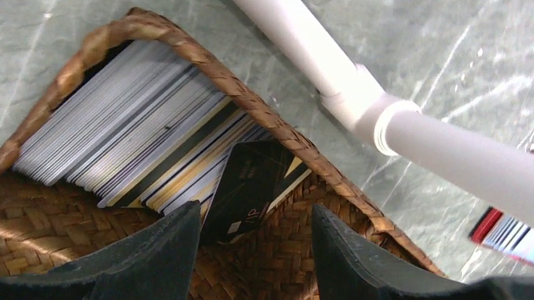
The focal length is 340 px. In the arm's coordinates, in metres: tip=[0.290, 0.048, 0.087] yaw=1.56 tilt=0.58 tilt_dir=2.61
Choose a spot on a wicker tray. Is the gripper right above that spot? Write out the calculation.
Wicker tray: pixel (29, 225)
Going straight down, the gripper lands at: (234, 171)
Gap right in the image ≈ -0.090 m
Gap up in the image ≈ 0.002 m
Image right, in the arm's axes = (cos(yaw), sin(yaw)) = (cos(1.56), sin(1.56)) = (0.011, 1.000)
Image up, in the arm's axes = (-sin(yaw), cos(yaw)) = (-1.000, 0.011)
Move = gap right * image right + gap up * image up = -0.090 * (0.011, 1.000) + 0.002 * (-1.000, 0.011) = (-0.003, -0.090) m
Goal = tip + move = (0.290, 0.048) + (-0.003, -0.090) = (0.287, -0.042) m
Length of the move = sqrt((-0.003)^2 + (-0.090)^2) = 0.090 m
Lined up (within 0.02 m)? 0.090 >= 0.02, so no
